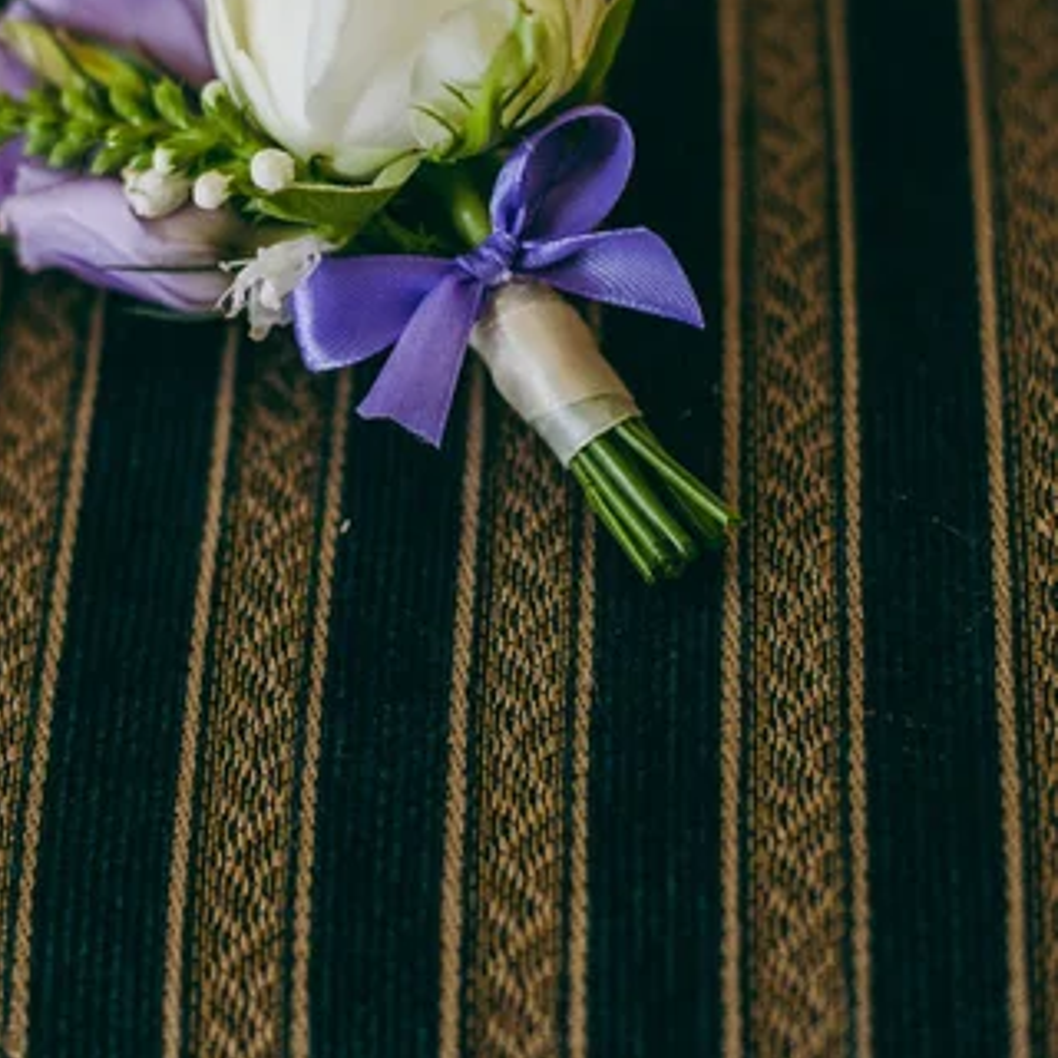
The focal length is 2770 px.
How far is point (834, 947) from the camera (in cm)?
32.0
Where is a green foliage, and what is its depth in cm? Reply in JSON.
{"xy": [153, 133], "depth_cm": 33.6}
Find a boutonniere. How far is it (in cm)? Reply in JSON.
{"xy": [345, 110], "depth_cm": 32.2}
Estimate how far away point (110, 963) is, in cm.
32.7
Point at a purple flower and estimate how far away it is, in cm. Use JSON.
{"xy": [130, 14], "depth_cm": 35.2}
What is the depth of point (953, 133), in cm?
37.6
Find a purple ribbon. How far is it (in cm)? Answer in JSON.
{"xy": [510, 252], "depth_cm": 33.8}
